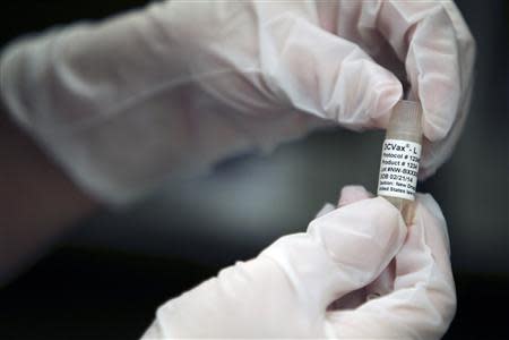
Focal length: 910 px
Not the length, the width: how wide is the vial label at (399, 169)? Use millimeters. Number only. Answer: 14
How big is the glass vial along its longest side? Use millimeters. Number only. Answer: 44
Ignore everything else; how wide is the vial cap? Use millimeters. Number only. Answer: 12
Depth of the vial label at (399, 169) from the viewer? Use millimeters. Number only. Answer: 334
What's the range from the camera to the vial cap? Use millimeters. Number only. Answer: 343
